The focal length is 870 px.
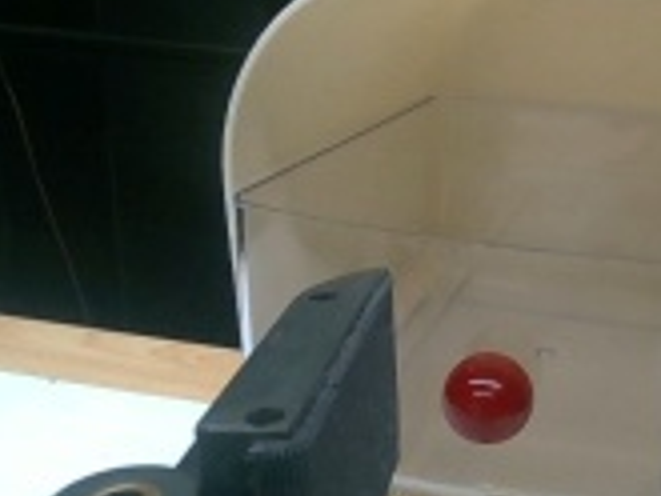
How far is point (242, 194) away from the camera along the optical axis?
194 millimetres

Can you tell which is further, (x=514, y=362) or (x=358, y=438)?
(x=514, y=362)

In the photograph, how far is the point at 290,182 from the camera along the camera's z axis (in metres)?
0.213

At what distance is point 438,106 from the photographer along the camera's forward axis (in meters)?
0.313

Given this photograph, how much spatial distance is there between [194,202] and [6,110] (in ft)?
1.098

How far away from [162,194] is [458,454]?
1.341 meters

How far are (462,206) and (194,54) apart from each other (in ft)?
3.400

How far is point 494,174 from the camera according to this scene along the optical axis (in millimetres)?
315

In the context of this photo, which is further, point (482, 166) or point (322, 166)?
point (482, 166)

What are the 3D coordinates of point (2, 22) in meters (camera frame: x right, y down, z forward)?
(-0.502, -0.356, 1.536)

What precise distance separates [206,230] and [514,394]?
1341mm

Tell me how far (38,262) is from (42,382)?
1182 millimetres

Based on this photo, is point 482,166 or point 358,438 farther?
point 482,166

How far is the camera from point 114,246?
1541 millimetres

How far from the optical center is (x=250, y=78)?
0.611 ft

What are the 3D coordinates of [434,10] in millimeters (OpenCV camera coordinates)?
(22, -48, 178)

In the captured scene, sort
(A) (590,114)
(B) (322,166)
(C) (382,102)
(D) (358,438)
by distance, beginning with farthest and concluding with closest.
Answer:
(A) (590,114) → (C) (382,102) → (B) (322,166) → (D) (358,438)

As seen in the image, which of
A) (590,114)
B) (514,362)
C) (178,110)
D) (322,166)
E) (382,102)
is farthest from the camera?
(178,110)

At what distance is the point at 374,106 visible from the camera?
25.6 centimetres

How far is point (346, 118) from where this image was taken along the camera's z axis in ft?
0.780

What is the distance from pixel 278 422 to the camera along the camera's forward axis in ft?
0.230

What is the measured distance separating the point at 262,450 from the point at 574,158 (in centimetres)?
25.8

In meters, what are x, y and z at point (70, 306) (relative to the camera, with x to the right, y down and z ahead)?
(-0.428, 0.101, 1.613)
